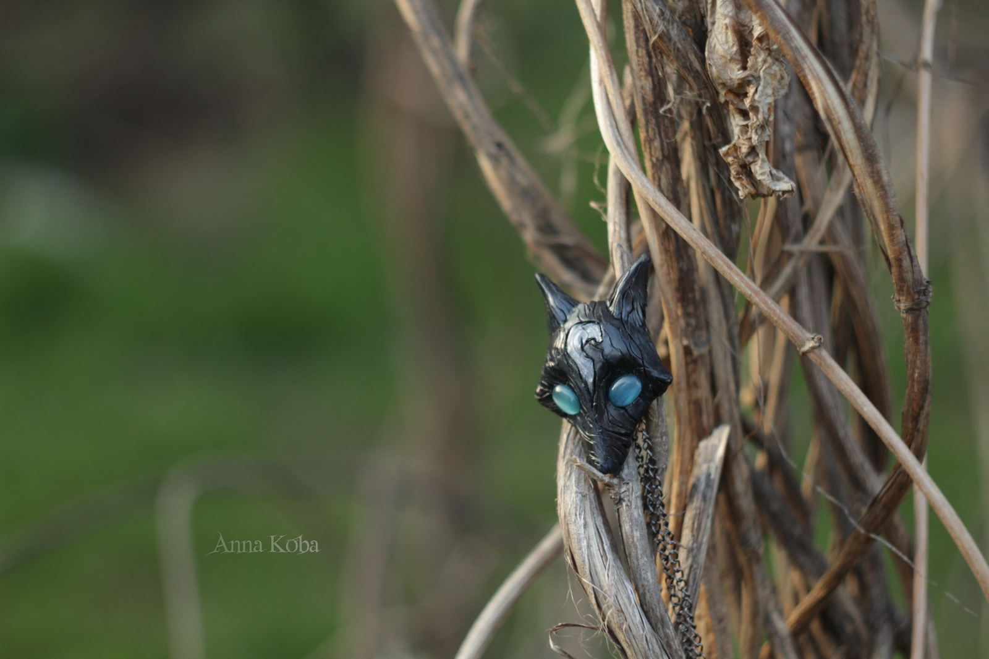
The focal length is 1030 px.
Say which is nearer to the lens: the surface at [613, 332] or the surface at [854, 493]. the surface at [613, 332]
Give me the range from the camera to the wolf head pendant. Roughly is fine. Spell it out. twenty-three centimetres
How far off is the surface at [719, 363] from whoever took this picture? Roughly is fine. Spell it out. twenty-five centimetres
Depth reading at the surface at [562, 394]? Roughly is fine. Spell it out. twenty-three centimetres
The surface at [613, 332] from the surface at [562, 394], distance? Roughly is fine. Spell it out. two centimetres
